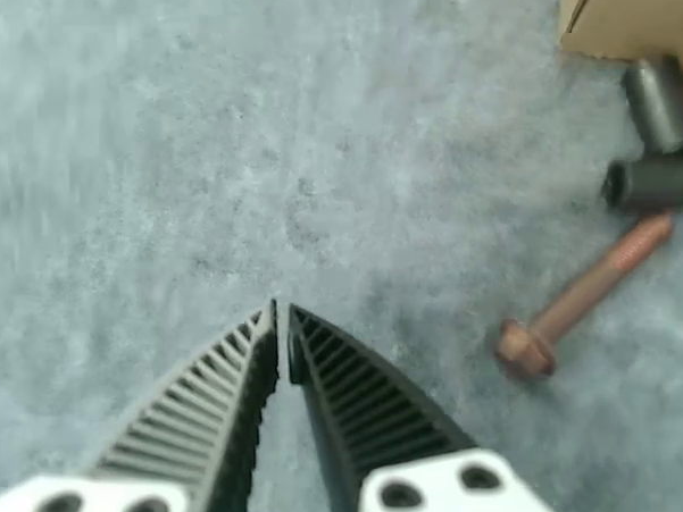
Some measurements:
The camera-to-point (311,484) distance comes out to 150 mm.
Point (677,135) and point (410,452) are 140 mm apart.
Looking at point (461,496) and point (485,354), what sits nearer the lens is point (461,496).
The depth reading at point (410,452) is 85 mm.
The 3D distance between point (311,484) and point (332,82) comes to 132 mm.
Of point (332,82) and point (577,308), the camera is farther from point (332,82).
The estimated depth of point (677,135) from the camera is 163 mm.
